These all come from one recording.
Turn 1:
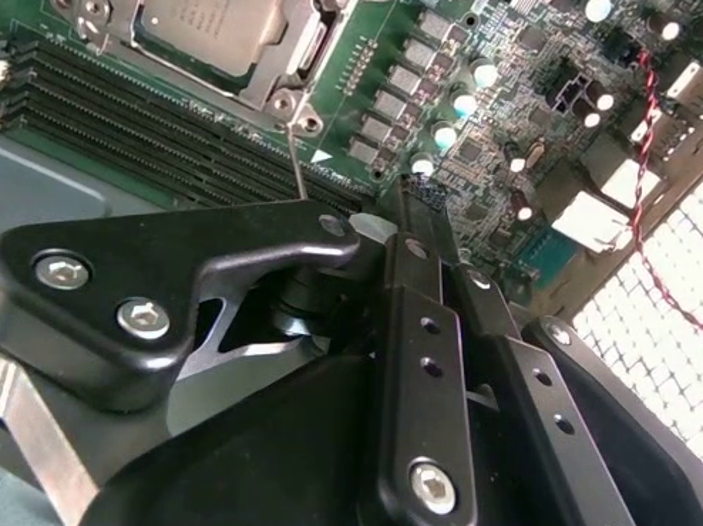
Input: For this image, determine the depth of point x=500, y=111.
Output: 204 mm
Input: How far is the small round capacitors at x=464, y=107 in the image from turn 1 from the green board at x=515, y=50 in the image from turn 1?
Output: 26 mm
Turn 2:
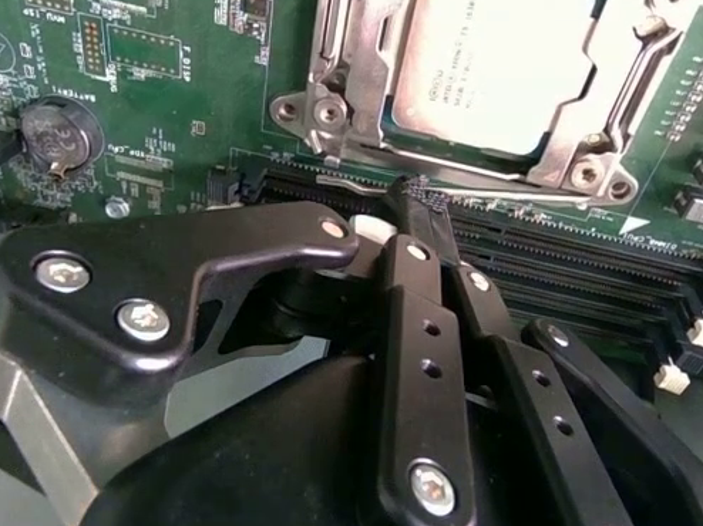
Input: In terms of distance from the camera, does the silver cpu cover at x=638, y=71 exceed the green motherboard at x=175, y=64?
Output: No
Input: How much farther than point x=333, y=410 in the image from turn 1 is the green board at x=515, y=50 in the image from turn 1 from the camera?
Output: 113 mm
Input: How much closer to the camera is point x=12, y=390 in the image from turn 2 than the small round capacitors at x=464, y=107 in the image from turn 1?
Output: 123 mm
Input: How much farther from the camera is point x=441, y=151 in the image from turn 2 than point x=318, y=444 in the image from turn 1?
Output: 78 mm
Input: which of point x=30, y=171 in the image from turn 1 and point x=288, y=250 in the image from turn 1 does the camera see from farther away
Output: Point x=30, y=171 in the image from turn 1
